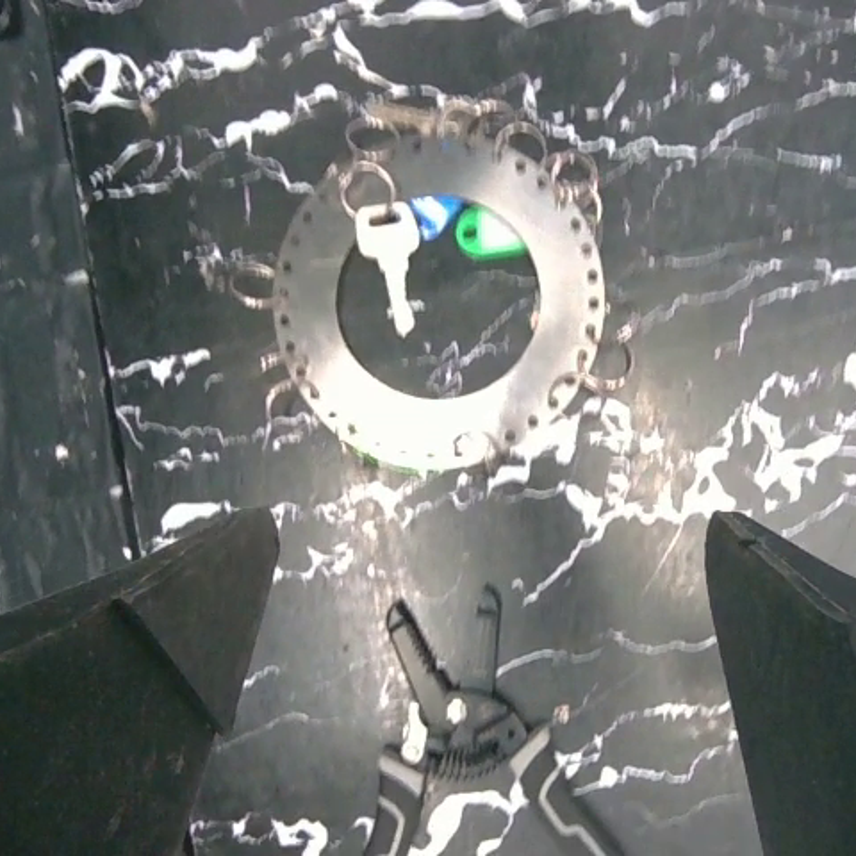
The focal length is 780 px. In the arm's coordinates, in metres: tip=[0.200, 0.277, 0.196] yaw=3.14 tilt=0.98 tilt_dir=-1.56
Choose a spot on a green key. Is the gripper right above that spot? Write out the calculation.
Green key: pixel (489, 241)
Where the gripper would land: (511, 524)
Gap right in the image ≈ -0.008 m
Gap up in the image ≈ 0.120 m
Image right, in the arm's axes = (cos(yaw), sin(yaw)) = (cos(3.14), sin(3.14)) = (-1.000, 0.002)
Image up, in the arm's axes = (-sin(yaw), cos(yaw)) = (-0.002, -1.000)
Move = gap right × image right + gap up × image up = -0.008 × (-1.000, 0.002) + 0.120 × (-0.002, -1.000) = (0.008, -0.120) m
New position = tip + move = (0.200, 0.277) + (0.008, -0.120) = (0.208, 0.157) m
Length of the move = √(0.008² + (-0.120)²) = 0.120 m
Lined up (within 0.02 m)? 0.120 ≥ 0.02, so no
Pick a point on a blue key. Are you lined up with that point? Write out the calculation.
Blue key: pixel (437, 209)
Where the gripper would land: (511, 524)
Gap right in the image ≈ -0.030 m
Gap up in the image ≈ 0.135 m
Image right, in the arm's axes = (cos(yaw), sin(yaw)) = (cos(3.14), sin(3.14)) = (-1.000, 0.002)
Image up, in the arm's axes = (-sin(yaw), cos(yaw)) = (-0.002, -1.000)
Move = gap right × image right + gap up × image up = -0.030 × (-1.000, 0.002) + 0.135 × (-0.002, -1.000) = (0.030, -0.135) m
New position = tip + move = (0.200, 0.277) + (0.030, -0.135) = (0.230, 0.142) m
Length of the move = √(0.030² + (-0.135)²) = 0.138 m
Lined up (within 0.02 m)? 0.138 ≥ 0.02, so no
